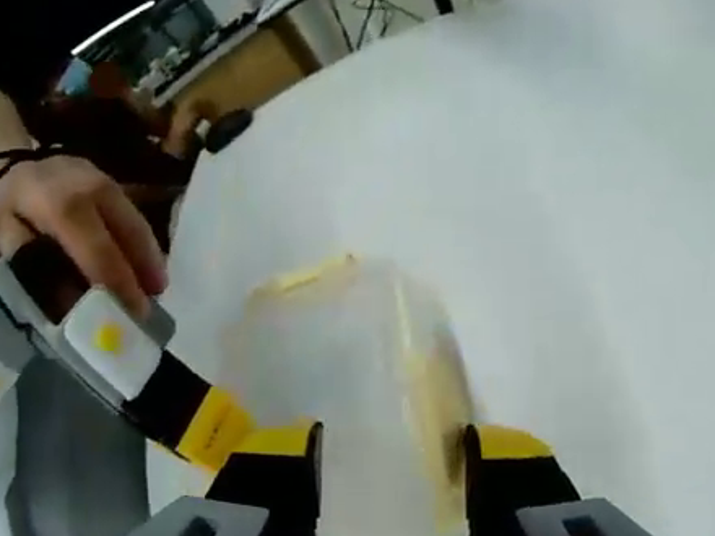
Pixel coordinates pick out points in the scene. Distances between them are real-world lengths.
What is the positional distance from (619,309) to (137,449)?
473mm

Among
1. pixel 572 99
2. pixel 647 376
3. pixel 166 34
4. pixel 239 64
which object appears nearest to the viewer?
pixel 647 376

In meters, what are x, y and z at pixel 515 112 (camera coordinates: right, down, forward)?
(0.135, -0.137, 0.255)

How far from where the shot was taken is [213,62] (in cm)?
140.6

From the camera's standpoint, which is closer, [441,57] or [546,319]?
[546,319]

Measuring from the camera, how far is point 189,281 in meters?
0.37

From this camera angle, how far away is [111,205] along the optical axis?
110 mm

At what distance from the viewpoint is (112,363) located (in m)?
0.08

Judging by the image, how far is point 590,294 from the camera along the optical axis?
163mm

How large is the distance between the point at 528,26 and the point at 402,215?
0.33m

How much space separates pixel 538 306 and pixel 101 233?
21.2cm

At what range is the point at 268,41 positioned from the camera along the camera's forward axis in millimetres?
1387

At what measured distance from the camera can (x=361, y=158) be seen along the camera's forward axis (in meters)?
0.32

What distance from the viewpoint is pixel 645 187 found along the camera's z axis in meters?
0.17

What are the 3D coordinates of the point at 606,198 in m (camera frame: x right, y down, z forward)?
(0.163, -0.047, 0.181)

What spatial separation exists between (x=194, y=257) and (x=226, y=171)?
0.484 ft

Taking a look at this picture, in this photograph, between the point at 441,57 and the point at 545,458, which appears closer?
the point at 545,458

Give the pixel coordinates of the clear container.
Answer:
[342, 367]
